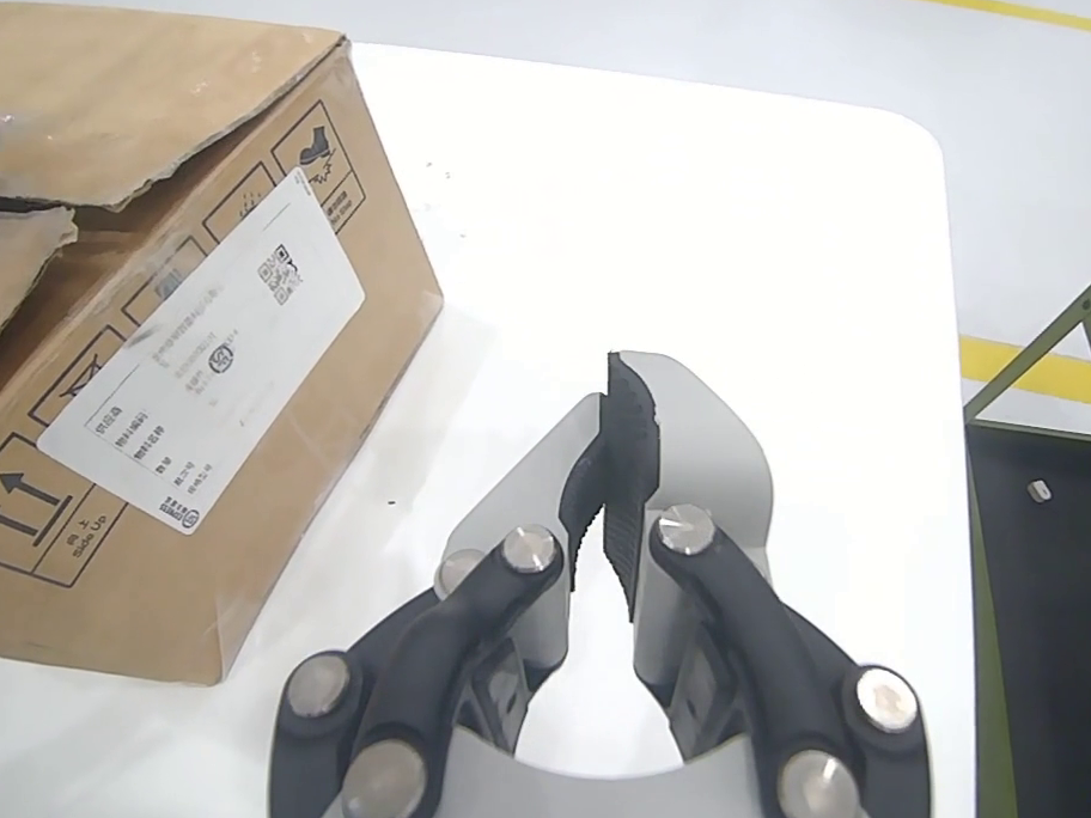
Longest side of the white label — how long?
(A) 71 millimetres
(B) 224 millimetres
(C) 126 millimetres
C
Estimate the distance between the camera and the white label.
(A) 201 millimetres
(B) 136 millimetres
A
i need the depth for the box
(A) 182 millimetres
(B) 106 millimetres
A
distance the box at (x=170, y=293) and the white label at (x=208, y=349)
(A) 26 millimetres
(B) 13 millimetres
A
